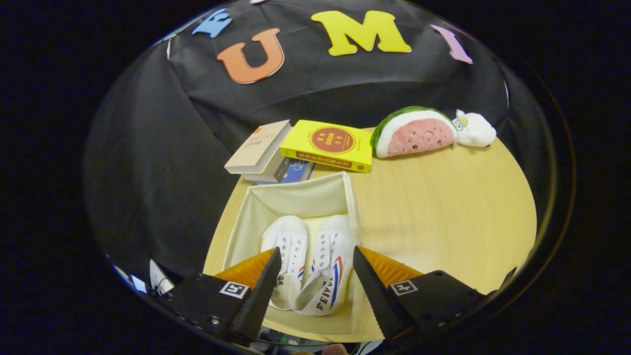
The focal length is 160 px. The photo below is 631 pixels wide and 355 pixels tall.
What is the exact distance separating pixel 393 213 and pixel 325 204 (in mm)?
165

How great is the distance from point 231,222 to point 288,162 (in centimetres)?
30.5

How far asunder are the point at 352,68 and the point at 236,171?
63.4 centimetres

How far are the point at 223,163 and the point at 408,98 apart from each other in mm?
1028

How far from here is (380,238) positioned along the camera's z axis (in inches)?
11.81

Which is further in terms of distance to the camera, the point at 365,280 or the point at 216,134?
the point at 216,134

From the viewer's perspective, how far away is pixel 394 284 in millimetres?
65

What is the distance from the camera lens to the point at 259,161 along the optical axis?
44.7 cm

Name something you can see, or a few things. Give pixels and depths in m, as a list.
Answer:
- open storage box (296,197): 0.297 m
- desk (443,207): 0.293 m

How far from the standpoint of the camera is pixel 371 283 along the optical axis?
0.09m

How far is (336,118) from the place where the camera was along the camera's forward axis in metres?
0.66

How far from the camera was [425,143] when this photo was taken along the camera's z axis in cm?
38.4

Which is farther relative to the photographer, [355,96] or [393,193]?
[355,96]

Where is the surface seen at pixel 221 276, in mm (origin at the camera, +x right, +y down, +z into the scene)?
(-69, 76, 73)

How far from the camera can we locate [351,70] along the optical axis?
47.5cm

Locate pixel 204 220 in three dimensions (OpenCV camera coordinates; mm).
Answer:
(-639, 254, 681)

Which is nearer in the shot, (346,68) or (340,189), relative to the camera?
(340,189)

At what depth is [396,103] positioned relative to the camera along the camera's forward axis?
555mm
